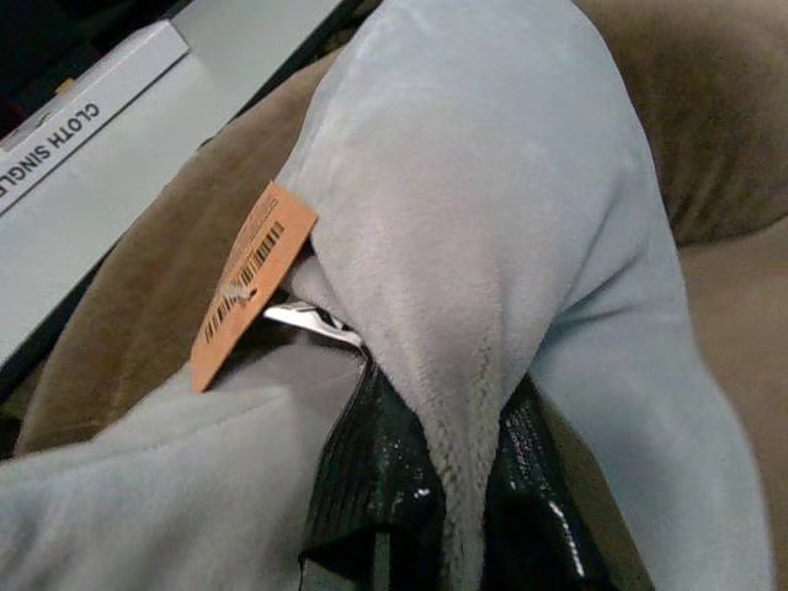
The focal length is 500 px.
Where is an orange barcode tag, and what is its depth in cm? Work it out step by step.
Location: (250, 281)
Edges: (192, 371), (296, 198)
Size in pixels = sqrt((296 - 192)**2 + (371 - 198)**2) = 202 px
Actual size ~ 5.1 cm
Depth = focal length * actual size / size in pixels = 500 * 5.1 / 202 = 12.6 cm
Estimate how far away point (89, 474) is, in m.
0.072
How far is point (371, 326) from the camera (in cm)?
7.4
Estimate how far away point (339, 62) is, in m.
0.152
